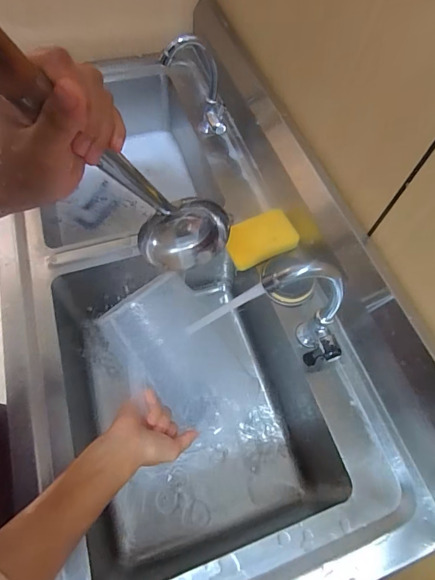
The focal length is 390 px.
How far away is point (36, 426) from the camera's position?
0.491 meters

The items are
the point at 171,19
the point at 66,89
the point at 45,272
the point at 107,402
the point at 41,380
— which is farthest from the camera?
the point at 171,19

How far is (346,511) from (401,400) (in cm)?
17.5

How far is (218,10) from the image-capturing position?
0.734 meters

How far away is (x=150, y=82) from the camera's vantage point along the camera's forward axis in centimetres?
81.4

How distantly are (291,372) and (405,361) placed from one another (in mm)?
177

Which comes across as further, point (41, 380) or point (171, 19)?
point (171, 19)

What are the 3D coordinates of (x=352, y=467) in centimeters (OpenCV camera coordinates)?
(16.5, 21.3, 50.4)

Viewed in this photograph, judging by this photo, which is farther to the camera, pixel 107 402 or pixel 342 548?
pixel 107 402

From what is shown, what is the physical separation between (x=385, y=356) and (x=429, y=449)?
12.6 cm

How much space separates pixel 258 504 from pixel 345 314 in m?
0.325

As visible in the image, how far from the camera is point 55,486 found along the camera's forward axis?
392mm

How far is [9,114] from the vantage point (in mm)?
206

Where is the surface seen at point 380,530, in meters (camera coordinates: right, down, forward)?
(0.184, 0.266, 0.471)

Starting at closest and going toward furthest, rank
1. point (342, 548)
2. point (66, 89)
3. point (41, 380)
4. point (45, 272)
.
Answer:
point (66, 89)
point (342, 548)
point (41, 380)
point (45, 272)

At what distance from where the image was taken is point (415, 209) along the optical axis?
0.446 metres

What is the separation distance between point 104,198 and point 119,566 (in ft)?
2.141

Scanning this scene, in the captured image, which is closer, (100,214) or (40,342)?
(40,342)

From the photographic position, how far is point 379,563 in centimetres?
45.7

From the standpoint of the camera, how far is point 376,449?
514 mm

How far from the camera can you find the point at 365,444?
516 mm

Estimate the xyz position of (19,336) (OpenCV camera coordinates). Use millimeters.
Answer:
(-269, 58, 530)

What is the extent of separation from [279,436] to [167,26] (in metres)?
0.847
